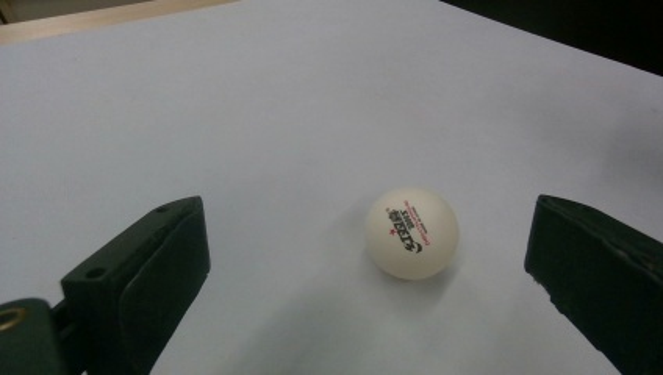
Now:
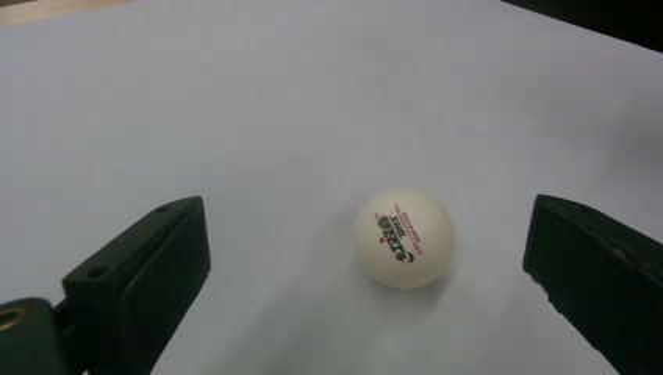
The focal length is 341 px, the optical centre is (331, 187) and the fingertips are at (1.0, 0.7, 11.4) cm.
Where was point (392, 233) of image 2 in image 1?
[402, 225]
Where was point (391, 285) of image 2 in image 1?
[399, 275]
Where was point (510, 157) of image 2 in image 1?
[510, 164]
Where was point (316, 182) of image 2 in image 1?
[326, 184]
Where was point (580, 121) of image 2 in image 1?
[577, 132]
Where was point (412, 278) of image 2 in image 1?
[419, 269]
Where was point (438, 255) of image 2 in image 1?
[444, 247]
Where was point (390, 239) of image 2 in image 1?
[400, 231]
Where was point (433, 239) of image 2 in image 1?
[440, 232]
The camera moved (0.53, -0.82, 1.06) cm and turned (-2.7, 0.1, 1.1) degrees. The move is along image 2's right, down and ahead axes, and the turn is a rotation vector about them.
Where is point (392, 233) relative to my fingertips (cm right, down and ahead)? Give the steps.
Same point in image 1: (402, 225)
Lens distortion: small
Without the rotation = (402, 225) rotated by (2.7, -0.1, -1.1) degrees = (402, 207)
Disparity in y = 207 − 233 = -26 px
Pixels from centre = 207 − 187 = 20 px
Depth = (focal length × move down − pixels from centre × move ahead) / disparity = (341 × (-0.82) − 20 × 1.06) / (-26) = (-279.62 − 21.2) / (-26) = -300.82 / (-26) = 11.6 cm
Right of the camera = (x − centre x) × depth / focal length = (392 − 331) × 11.6 / 341 = 2.1 cm
Down from the camera = (y − centre y) × depth / focal length = (233 − 187) × 11.6 / 341 = 1.6 cm
From the fingertips = (right, down, depth) − fingertips = (2.1, 1.6, 11.6) − (1.0, 0.7, 11.4) = (1.1, 0.9, 0.2) cm
Would the fingertips close on that exact spot? yes
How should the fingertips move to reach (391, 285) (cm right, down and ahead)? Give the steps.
Same point in image 1: (399, 275)
Lens distortion: small
Without the rotation = (399, 275) rotated by (2.7, -0.1, -1.1) degrees = (399, 257)
Disparity in y = 257 − 285 = -28 px
Pixels from centre = 257 − 187 = 70 px
Depth = (focal length × move down − pixels from centre × move ahead) / disparity = (341 × (-0.82) − 70 × 1.06) / (-28) = (-279.62 − 74.2) / (-28) = -353.82 / (-28) = 12.6 cm
Right of the camera = (x − centre x) × depth / focal length = (391 − 331) × 12.6 / 341 = 2.2 cm
Down from the camera = (y − centre y) × depth / focal length = (285 − 187) × 12.6 / 341 = 3.6 cm
From the fingertips = (right, down, depth) − fingertips = (2.2, 3.6, 12.6) − (1.0, 0.7, 11.4) = (1.2, 2.9, 1.2) cm
Would the fingertips close on that exact spot? no
